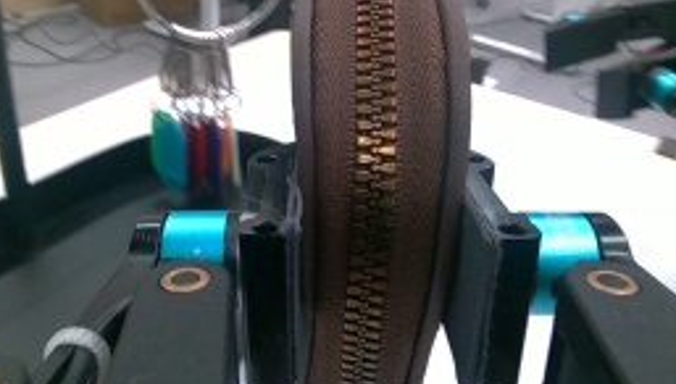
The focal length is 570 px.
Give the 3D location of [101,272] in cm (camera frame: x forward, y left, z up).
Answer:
(29.8, 12.5, -4.2)

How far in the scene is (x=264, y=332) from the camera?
0.08m

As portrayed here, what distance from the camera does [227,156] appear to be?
1.135ft

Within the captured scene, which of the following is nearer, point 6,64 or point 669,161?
point 6,64

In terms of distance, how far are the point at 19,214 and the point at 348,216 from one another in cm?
26.5

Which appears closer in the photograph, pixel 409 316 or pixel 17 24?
pixel 409 316

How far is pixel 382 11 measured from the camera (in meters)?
0.08

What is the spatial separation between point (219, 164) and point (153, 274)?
0.28 metres

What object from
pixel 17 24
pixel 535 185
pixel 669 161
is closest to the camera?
pixel 535 185

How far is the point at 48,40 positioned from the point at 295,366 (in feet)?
8.08

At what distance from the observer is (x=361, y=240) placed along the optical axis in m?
0.09

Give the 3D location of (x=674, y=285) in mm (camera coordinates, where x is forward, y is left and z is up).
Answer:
(348, -201, -56)

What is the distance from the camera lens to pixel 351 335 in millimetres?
91

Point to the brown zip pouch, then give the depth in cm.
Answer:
[377, 174], 8.2 cm

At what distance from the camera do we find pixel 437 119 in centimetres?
8.3

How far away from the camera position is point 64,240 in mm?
314

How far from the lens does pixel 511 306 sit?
0.262 feet

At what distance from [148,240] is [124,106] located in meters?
0.42
